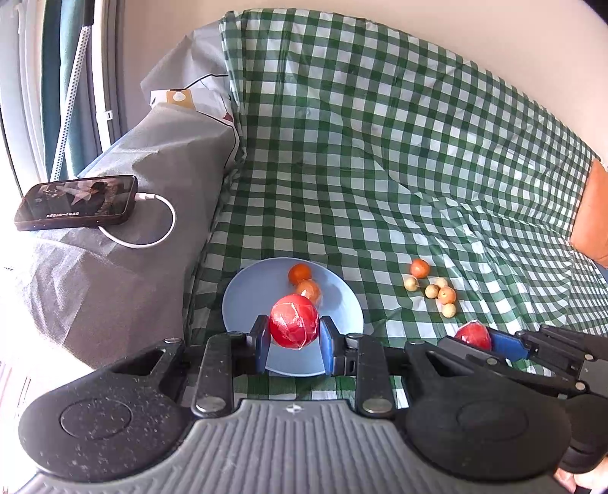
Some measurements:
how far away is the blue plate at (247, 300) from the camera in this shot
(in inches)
Approximately 15.1 inches.

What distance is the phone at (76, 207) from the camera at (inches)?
Approximately 9.0 inches.

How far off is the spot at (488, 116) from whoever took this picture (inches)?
Approximately 24.3 inches.

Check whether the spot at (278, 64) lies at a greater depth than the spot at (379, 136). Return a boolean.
False

